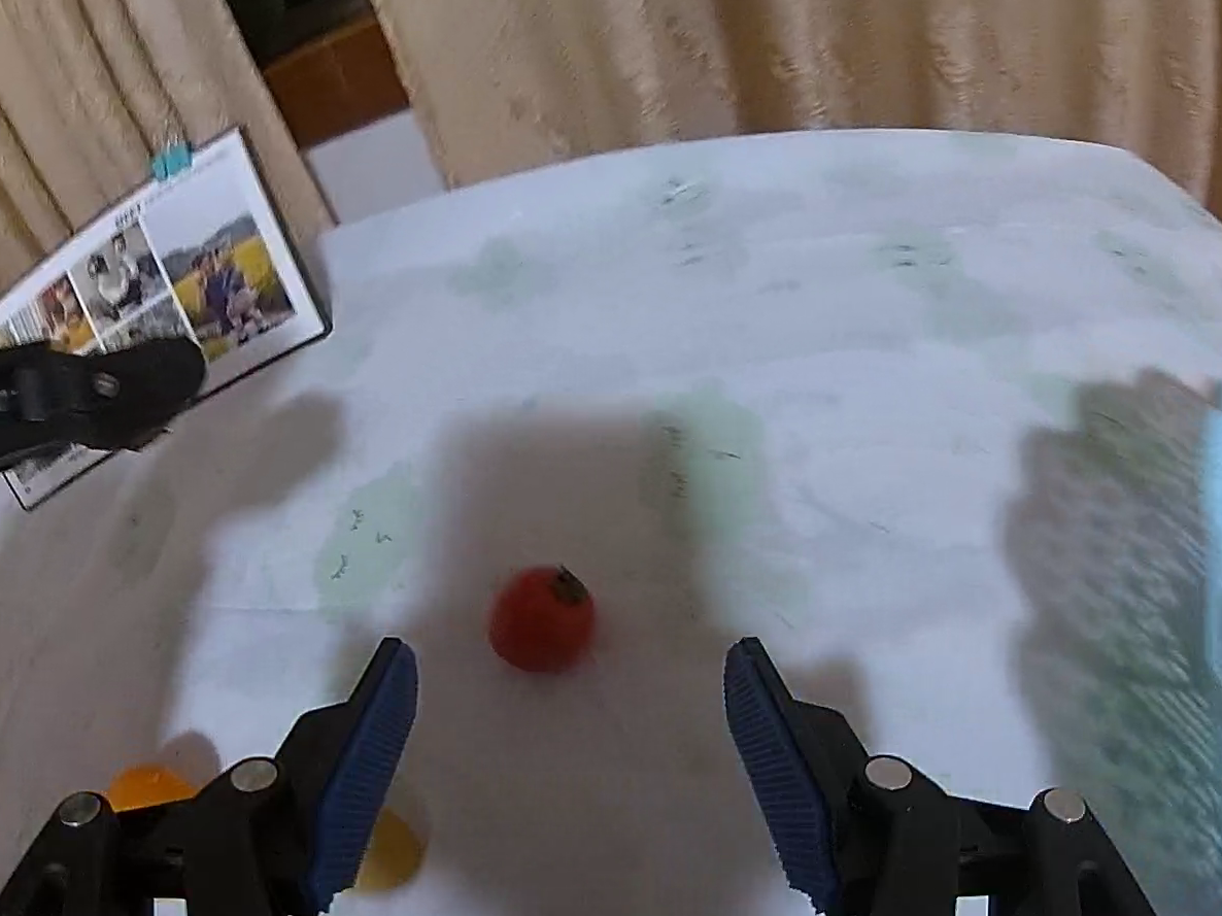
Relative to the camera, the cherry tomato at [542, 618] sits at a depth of 15.6 cm.
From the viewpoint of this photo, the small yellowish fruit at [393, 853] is 13.0 cm away.
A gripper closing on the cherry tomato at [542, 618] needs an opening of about 2.8 cm.
